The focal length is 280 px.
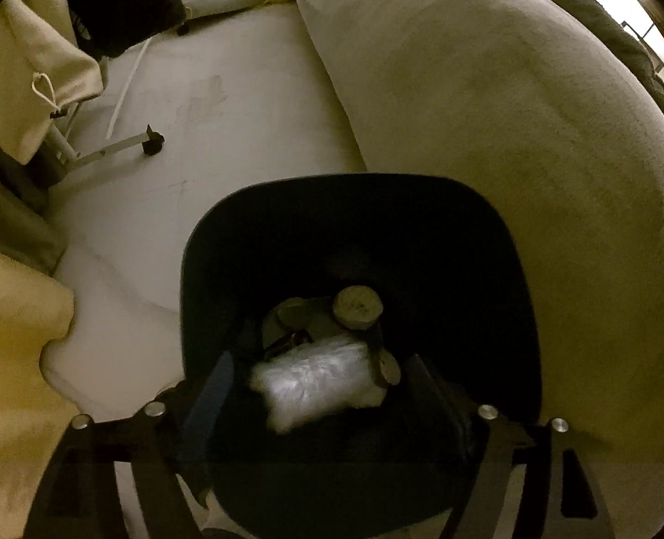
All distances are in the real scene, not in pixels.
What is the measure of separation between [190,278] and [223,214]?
0.04 m

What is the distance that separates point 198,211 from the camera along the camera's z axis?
1.439 ft

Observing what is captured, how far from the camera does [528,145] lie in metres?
0.14

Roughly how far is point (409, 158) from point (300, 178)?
164mm

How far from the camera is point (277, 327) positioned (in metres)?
0.39

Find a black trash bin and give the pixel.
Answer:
[358,232]

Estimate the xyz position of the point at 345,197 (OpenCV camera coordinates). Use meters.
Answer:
(0.009, -0.049, 0.187)

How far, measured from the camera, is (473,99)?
0.17 m

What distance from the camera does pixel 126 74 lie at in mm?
494

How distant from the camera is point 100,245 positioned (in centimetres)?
39.1

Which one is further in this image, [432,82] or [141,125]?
[141,125]

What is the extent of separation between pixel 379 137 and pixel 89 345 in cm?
56.9

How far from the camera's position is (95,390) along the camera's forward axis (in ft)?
1.05

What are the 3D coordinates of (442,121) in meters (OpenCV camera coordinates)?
(0.098, -0.131, 0.209)

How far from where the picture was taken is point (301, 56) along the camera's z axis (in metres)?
0.61

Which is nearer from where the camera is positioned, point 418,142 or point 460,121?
point 460,121

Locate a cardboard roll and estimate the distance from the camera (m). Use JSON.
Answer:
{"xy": [358, 305], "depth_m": 0.385}

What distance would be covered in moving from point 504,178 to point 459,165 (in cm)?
4.8

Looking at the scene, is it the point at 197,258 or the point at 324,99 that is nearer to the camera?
the point at 197,258
